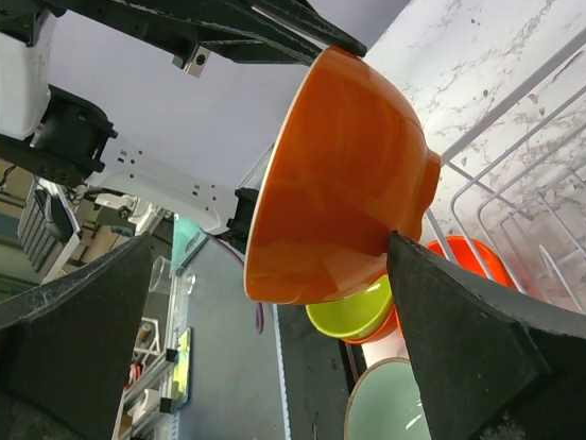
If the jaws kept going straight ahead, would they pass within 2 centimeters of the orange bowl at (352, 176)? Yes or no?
no
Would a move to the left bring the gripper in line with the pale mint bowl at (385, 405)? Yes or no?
no
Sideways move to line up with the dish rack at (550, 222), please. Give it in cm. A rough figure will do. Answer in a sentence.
The side-to-side move that centers the gripper on the dish rack at (550, 222) is 24 centimeters to the right.
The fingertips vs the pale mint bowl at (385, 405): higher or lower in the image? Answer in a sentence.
The fingertips are higher in the image.
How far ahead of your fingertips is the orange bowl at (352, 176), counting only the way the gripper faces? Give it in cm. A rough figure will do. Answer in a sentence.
Projected onto the approach axis, the distance from the fingertips to the orange bowl at (352, 176) comes to 1 centimeter.
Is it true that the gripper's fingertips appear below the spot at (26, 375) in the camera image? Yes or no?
No.
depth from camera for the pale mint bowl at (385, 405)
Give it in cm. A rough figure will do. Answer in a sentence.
The distance from the camera to the pale mint bowl at (385, 405) comes out to 38 centimeters.
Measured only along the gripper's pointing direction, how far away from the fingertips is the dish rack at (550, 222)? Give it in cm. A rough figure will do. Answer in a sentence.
In the pointing direction, the distance still to close between the jaws and the dish rack at (550, 222) is 13 centimeters.
